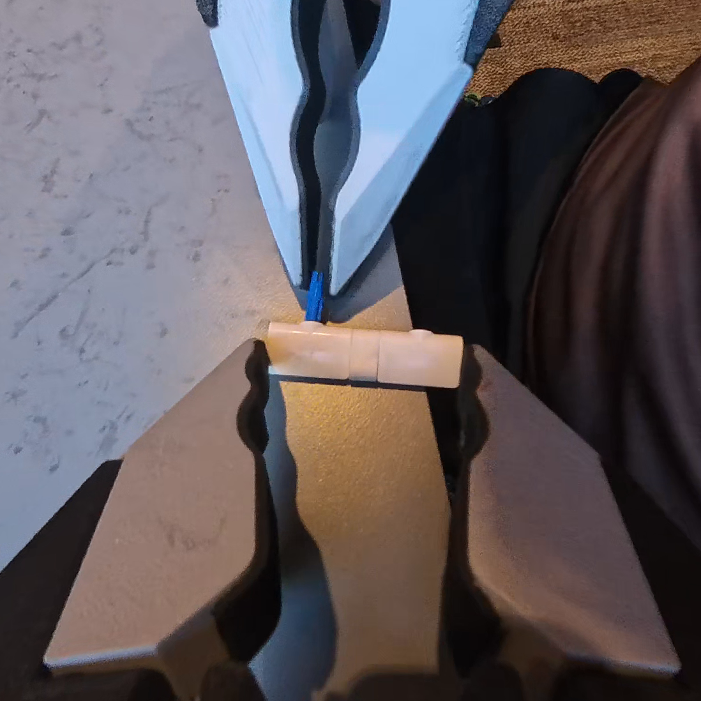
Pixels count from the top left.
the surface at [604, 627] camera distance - 61 mm
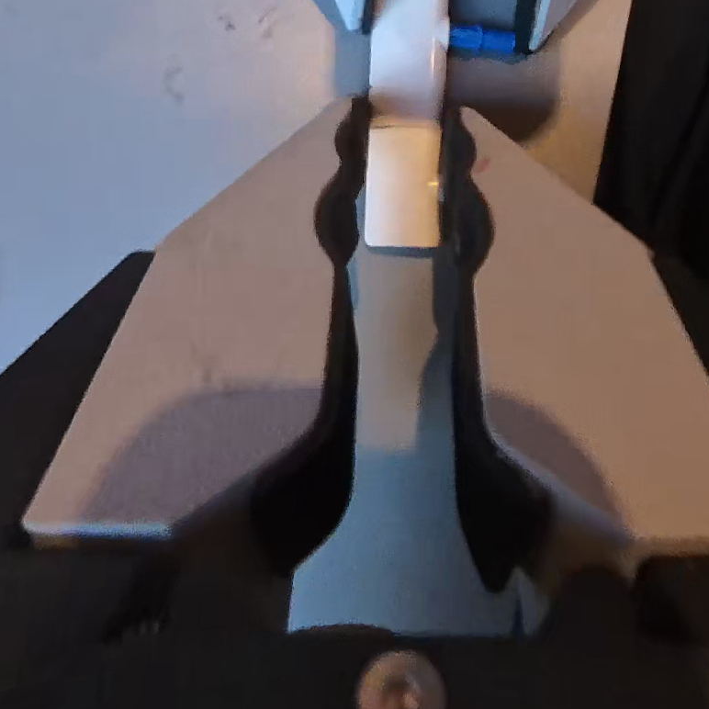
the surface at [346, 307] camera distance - 92 mm
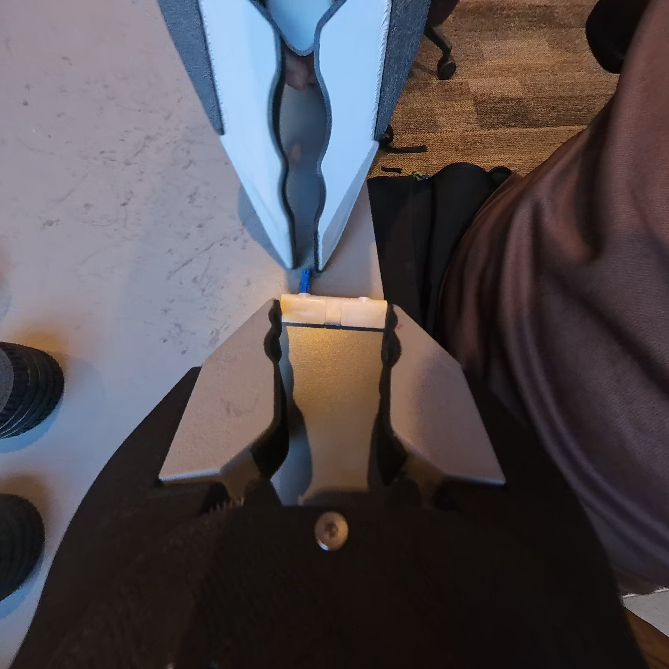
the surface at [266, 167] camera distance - 122 mm
